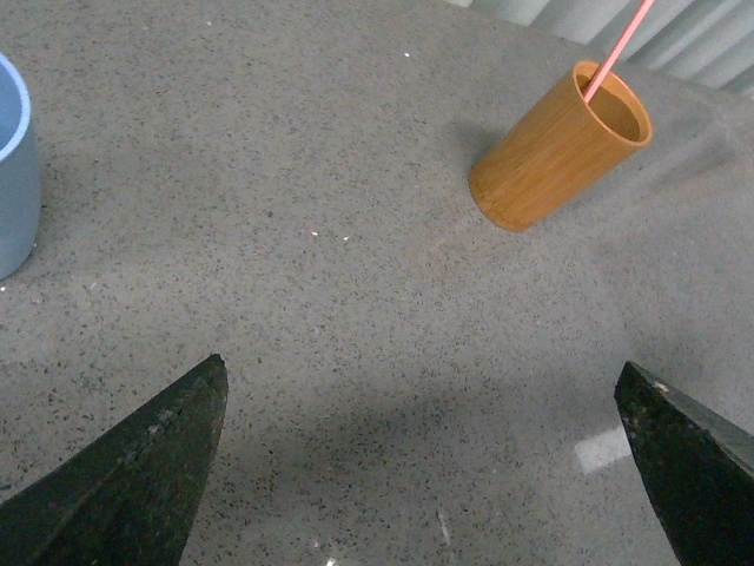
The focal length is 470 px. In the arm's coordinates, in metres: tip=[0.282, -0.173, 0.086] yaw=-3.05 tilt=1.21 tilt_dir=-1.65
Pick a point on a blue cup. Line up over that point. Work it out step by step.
Blue cup: at (19, 159)
Going straight down, the gripper lands at: (240, 526)
Error right in the image ≈ -0.123 m
Error up in the image ≈ 0.098 m
Image right, in the arm's axes = (cos(yaw), sin(yaw)) = (cos(-3.05), sin(-3.05)) = (-0.996, -0.091)
Image up, in the arm's axes = (-sin(yaw), cos(yaw)) = (0.091, -0.996)
Move = error right × image right + error up × image up = -0.123 × (-0.996, -0.091) + 0.098 × (0.091, -0.996) = (0.131, -0.086) m
New position = tip + move = (0.282, -0.173) + (0.131, -0.086) = (0.413, -0.259) m
Distance to move = √(0.131² + (-0.086)²) = 0.157 m
Lined up before the move (within 0.02 m)? 0.157 ≥ 0.02, so no
